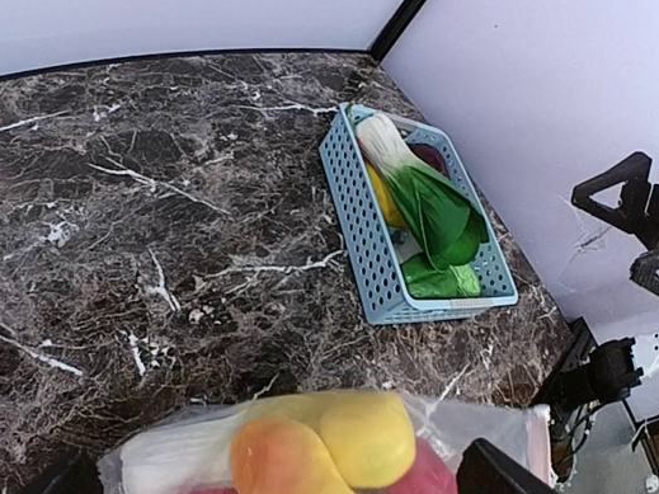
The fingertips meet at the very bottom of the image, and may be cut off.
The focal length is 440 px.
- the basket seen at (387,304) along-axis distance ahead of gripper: 32 centimetres
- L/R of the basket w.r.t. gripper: right
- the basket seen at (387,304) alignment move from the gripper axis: right 12 centimetres / down 15 centimetres
